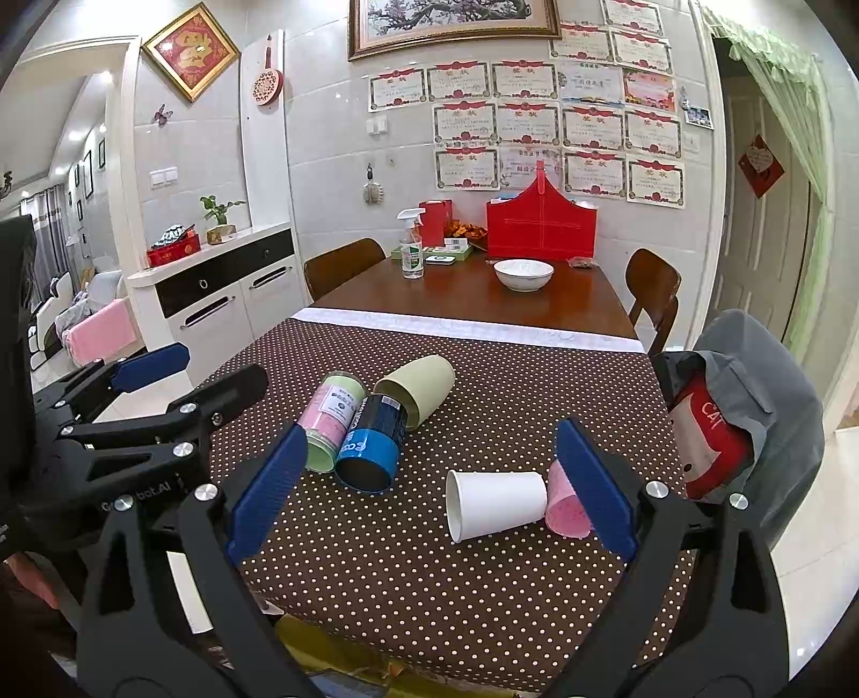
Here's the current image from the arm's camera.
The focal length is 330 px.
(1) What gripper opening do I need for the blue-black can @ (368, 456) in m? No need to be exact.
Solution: 0.06 metres
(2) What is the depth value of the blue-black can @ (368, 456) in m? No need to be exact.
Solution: 0.31 metres
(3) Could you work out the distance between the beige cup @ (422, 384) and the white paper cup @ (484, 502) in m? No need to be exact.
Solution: 0.19 metres
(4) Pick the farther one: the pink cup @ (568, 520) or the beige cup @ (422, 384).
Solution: The beige cup
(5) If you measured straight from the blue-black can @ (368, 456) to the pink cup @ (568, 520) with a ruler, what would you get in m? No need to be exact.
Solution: 0.21 metres
